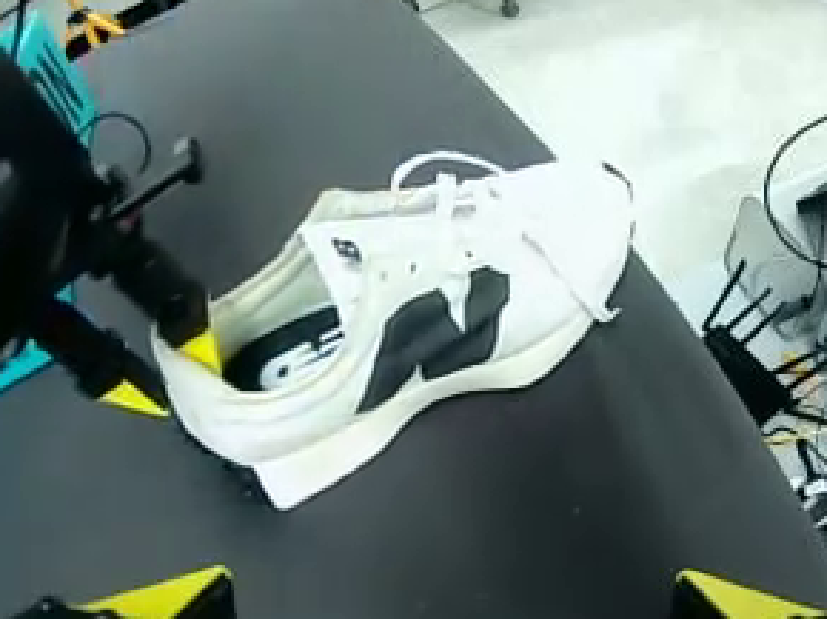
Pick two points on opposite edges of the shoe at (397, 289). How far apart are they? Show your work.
True span ≈ 12.1 cm
Edges: (346, 191), (451, 394)
Apparent span = √((451 - 346)² + (394 - 191)²) = 229 px
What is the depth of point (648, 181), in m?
1.431
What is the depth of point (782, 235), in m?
0.869
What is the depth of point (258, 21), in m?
0.642
